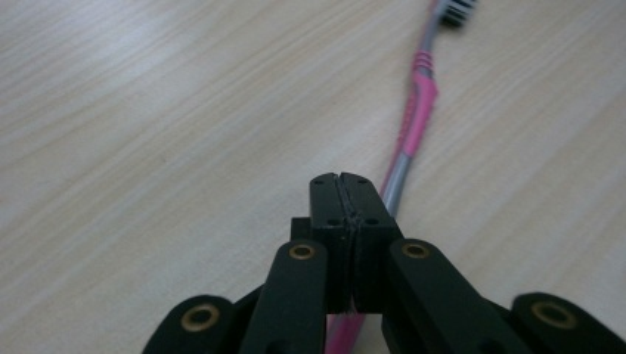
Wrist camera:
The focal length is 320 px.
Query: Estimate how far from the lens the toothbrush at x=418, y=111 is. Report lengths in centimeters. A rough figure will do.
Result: approximately 13 centimeters
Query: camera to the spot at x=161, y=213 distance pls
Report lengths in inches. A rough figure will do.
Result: approximately 5 inches
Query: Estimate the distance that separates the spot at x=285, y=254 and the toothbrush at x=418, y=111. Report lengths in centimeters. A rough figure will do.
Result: approximately 9 centimeters
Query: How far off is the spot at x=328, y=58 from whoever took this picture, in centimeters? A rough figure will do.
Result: approximately 15 centimeters
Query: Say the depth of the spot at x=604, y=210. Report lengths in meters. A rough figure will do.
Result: approximately 0.11 meters
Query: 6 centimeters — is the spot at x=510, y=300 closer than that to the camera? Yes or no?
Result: no
